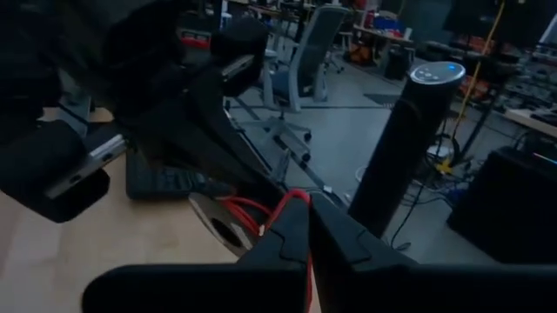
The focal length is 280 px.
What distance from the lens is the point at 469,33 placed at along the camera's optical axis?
2087mm

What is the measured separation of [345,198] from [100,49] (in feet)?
6.047

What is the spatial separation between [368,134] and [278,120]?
1.146 meters

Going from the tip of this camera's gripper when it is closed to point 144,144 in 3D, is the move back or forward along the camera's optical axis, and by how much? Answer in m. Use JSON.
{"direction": "forward", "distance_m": 0.060}

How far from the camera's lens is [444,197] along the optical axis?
2038 mm

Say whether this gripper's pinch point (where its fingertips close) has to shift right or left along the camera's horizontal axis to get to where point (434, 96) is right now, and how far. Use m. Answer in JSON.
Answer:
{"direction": "right", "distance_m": 0.376}

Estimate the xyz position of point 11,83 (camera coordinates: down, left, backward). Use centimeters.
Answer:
(-10.1, 37.1, -38.5)

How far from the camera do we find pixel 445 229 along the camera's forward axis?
1792 millimetres

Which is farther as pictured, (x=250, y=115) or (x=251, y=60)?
(x=250, y=115)

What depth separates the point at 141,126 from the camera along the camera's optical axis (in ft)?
0.526

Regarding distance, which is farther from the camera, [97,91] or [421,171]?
[421,171]

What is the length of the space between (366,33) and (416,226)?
4.417 metres

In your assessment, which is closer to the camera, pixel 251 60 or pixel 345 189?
pixel 251 60

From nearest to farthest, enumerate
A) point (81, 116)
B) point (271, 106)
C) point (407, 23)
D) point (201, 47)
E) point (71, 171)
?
1. point (71, 171)
2. point (81, 116)
3. point (271, 106)
4. point (201, 47)
5. point (407, 23)

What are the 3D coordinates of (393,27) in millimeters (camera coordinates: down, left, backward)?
(-2355, -2037, -5071)

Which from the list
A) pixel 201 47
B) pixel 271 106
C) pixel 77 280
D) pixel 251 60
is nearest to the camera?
pixel 251 60

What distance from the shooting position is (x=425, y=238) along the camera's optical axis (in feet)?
5.486

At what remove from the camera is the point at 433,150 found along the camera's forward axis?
217.1 centimetres

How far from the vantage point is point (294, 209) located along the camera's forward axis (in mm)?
89

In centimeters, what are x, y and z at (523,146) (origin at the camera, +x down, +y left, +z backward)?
(-7.0, -154.5, -178.0)

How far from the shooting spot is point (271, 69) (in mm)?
1912

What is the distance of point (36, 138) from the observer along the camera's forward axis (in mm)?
146

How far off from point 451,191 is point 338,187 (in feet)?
2.697

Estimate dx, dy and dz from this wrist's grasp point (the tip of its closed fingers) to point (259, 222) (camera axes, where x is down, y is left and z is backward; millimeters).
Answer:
(21, 24, -65)

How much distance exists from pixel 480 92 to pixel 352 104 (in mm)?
1677

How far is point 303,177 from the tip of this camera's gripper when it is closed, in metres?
1.886

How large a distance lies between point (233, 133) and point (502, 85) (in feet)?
8.377
